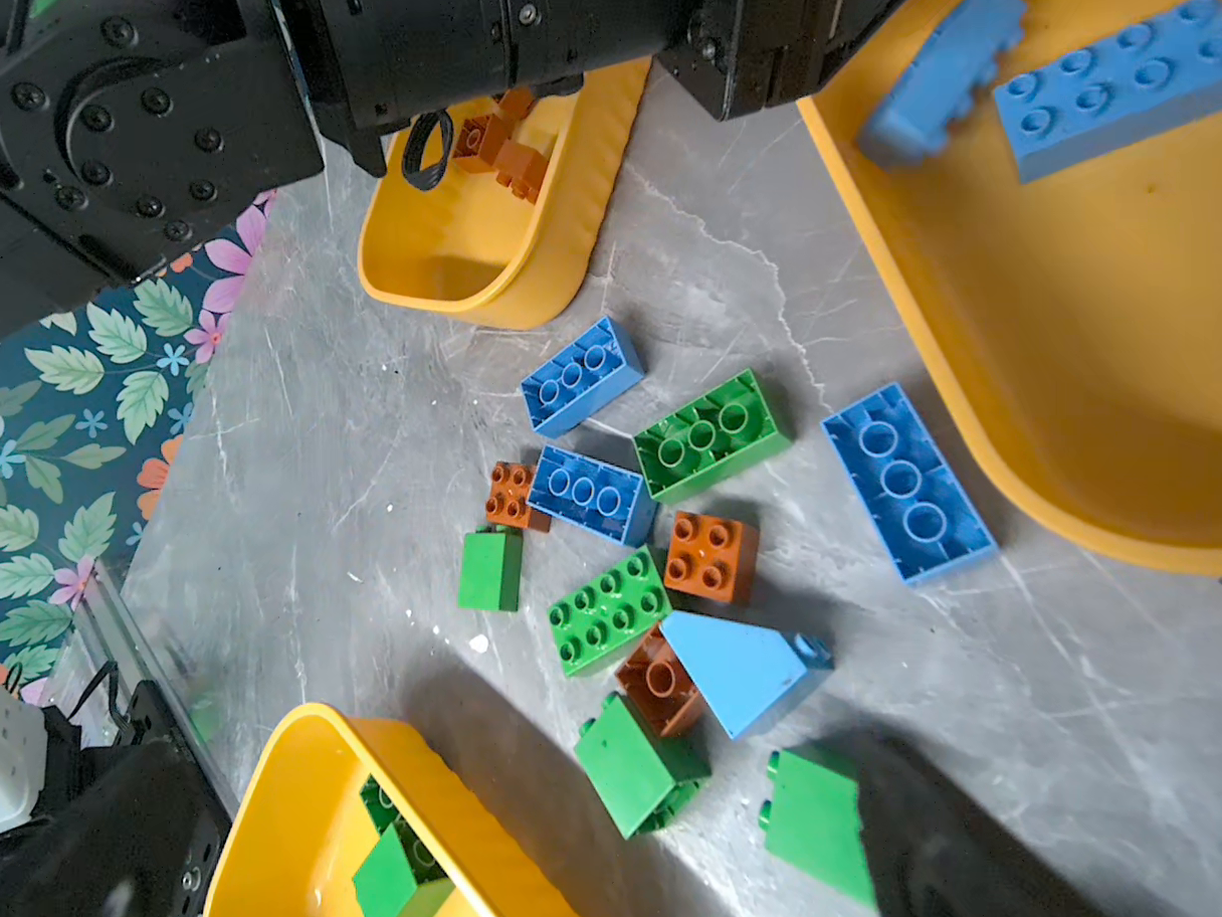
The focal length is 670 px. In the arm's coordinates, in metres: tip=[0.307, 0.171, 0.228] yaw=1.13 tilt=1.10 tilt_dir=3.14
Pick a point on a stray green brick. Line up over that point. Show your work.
Stray green brick: pixel (603, 618)
Where the gripper would land: (894, 756)
Gap right in the image ~ -0.104 m
Gap up in the image ~ 0.054 m
Image right, in the arm's axes = (cos(yaw), sin(yaw)) = (cos(1.13), sin(1.13)) = (0.427, 0.904)
Image up, in the arm's axes = (-sin(yaw), cos(yaw)) = (-0.904, 0.427)
Move = gap right * image right + gap up * image up = -0.104 * (0.427, 0.904) + 0.054 * (-0.904, 0.427) = (-0.093, -0.071) m
Goal = tip + move = (0.307, 0.171) + (-0.093, -0.071) = (0.214, 0.100) m
Distance to move = sqrt((-0.093)**2 + (-0.071)**2) = 0.117 m
Lined up before the move (within 0.02 m)? 0.117 >= 0.02, so no
